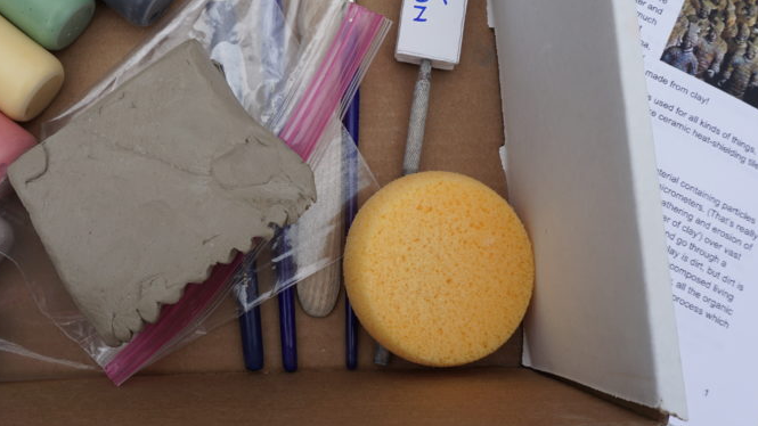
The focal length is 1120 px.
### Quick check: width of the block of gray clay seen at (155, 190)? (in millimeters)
Maybe 84 millimeters.

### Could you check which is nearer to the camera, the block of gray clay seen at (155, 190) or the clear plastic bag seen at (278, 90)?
The nearer one is the block of gray clay.

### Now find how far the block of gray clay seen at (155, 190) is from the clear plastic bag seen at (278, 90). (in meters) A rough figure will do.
About 0.08 meters, straight-line.

